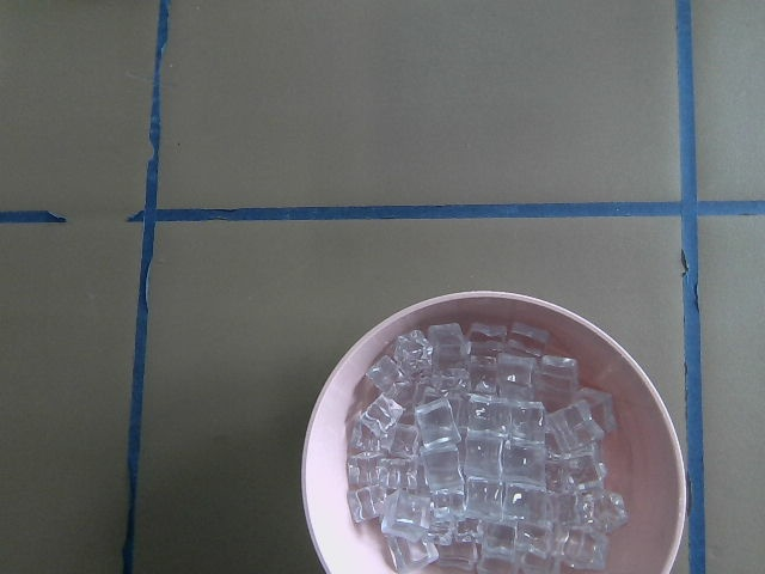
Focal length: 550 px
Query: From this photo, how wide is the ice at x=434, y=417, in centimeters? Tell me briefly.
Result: The estimated width of the ice at x=434, y=417 is 2.2 centimeters.
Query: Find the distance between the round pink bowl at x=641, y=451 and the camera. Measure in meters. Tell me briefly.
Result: From the lens, the round pink bowl at x=641, y=451 is about 0.318 meters away.
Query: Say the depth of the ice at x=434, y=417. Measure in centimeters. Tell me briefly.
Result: The camera sees the ice at x=434, y=417 at a depth of 34.5 centimeters.
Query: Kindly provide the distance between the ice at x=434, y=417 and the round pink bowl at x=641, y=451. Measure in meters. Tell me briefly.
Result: Going straight from the ice at x=434, y=417 to the round pink bowl at x=641, y=451 covers 0.120 meters.
